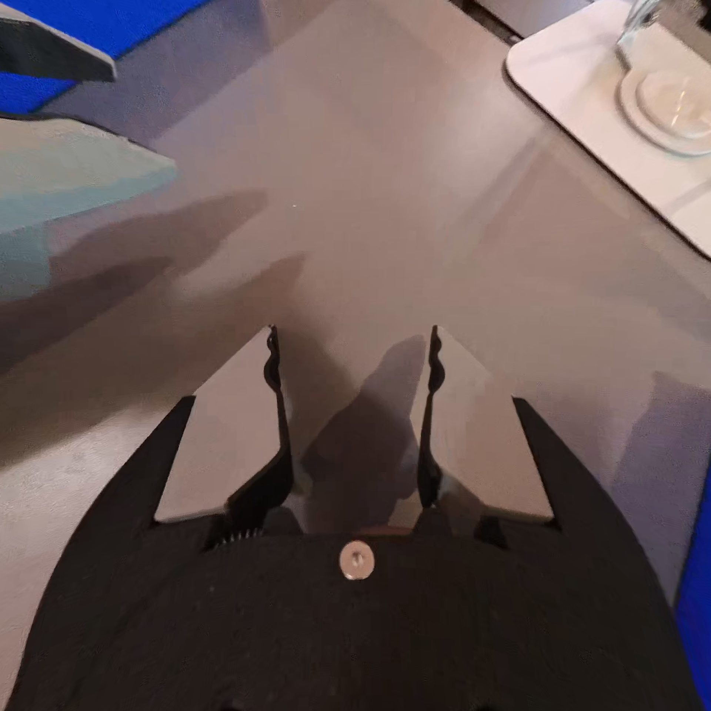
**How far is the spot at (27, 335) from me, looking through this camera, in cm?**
About 13.9cm.

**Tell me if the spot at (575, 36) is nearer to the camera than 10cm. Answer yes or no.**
No.

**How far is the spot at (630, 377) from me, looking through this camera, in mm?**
About 168mm.

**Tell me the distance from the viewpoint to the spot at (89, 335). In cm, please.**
About 14.2cm.

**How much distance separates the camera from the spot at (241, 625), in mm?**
About 43mm.

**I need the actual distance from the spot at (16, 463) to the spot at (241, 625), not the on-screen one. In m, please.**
About 0.152m.

